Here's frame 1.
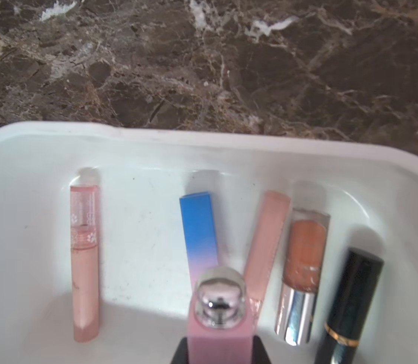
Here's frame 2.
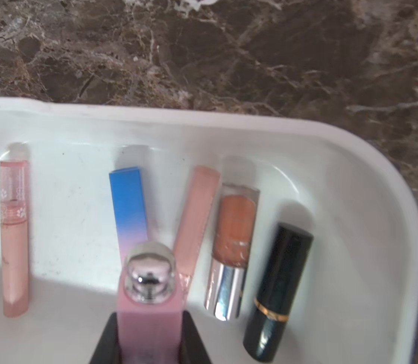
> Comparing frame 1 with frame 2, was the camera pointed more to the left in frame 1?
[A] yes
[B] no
A
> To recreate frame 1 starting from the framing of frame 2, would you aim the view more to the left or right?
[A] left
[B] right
A
